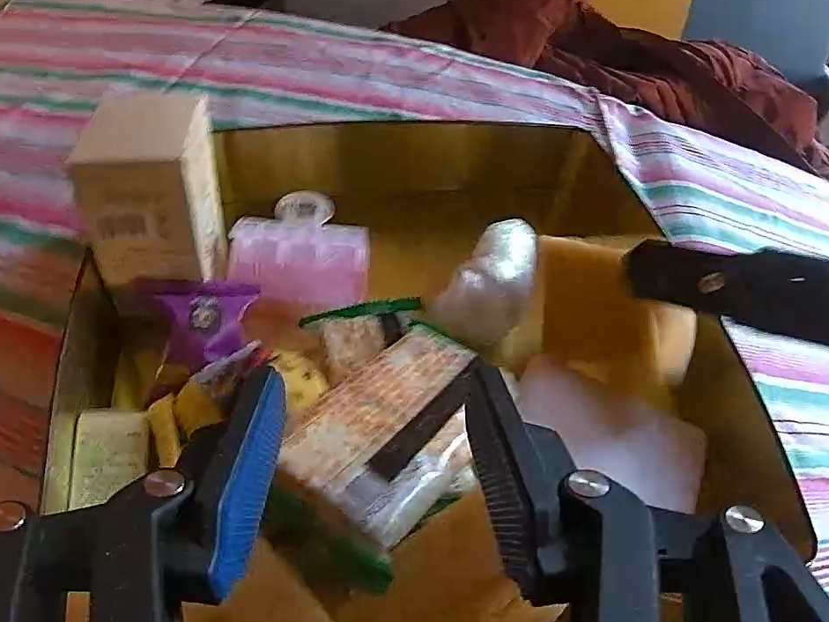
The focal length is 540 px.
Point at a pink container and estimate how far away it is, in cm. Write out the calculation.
Pixel: (314, 266)
Opposite edges: (229, 259), (367, 271)
Size in pixels = sqrt((367 - 229)^2 + (271 - 259)^2) = 139 px
True size: about 6.4 cm
Distance from the camera = focal length * true size / size in pixels = 540 * 6.4 / 139 = 24.9 cm
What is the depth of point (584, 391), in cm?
21.8
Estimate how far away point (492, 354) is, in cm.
24.3
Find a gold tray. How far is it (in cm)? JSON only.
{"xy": [427, 187], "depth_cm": 32.8}
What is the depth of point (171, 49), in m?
0.45
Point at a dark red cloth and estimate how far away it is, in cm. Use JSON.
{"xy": [716, 87], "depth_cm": 52.1}
